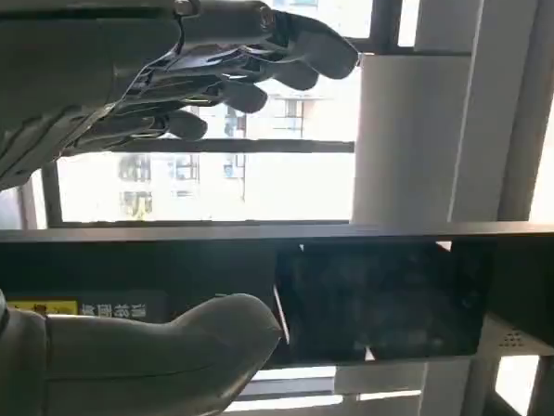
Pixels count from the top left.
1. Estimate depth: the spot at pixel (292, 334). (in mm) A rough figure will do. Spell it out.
Three hundred eighty-three millimetres
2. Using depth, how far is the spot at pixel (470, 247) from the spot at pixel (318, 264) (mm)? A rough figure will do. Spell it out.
One hundred fifty-eight millimetres
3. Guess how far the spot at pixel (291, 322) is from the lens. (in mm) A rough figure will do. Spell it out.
Three hundred eighty millimetres
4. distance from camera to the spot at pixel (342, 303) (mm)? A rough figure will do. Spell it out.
Three hundred eighty-nine millimetres
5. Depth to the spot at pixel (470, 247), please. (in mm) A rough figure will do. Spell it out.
Four hundred eleven millimetres
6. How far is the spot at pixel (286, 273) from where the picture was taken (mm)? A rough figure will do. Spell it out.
Three hundred sixty-nine millimetres
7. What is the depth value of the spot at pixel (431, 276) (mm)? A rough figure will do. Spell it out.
Four hundred seven millimetres
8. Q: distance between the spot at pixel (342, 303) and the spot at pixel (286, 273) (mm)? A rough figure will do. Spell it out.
Sixty-seven millimetres
